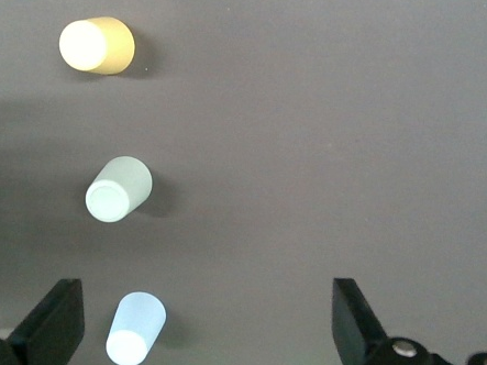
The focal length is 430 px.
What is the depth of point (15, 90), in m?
0.593
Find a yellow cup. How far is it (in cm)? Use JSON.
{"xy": [93, 44], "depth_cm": 48.9}
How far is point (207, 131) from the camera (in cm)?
59.0
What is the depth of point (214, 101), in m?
0.580
